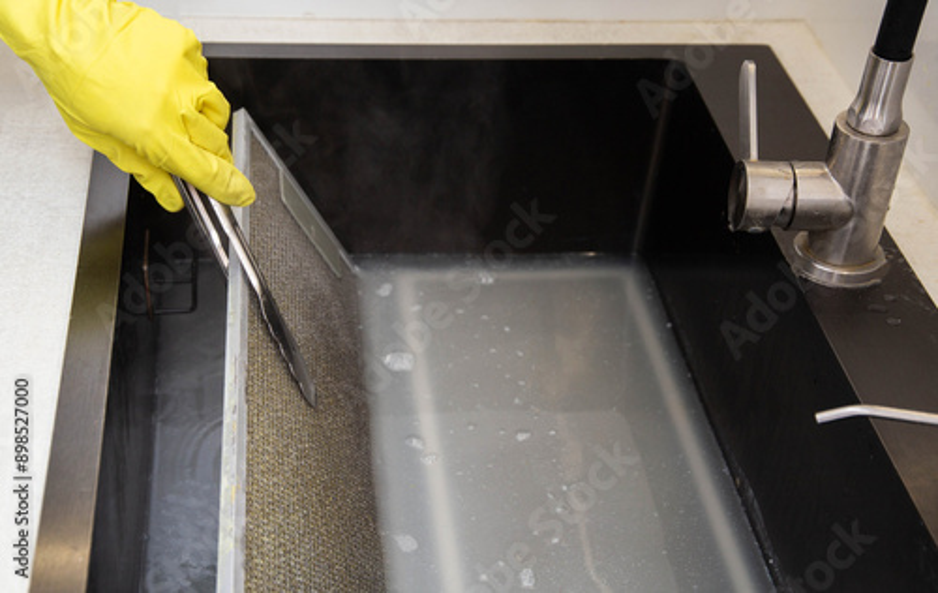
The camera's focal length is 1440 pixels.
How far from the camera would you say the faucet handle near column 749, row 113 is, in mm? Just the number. 916
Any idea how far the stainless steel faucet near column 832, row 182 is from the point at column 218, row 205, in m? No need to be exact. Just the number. 0.40
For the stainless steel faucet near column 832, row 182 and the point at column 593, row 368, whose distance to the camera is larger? point at column 593, row 368
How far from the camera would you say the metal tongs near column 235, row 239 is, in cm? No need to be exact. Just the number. 95
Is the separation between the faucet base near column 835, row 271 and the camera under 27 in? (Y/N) N.
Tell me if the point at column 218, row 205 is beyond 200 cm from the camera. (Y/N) N.
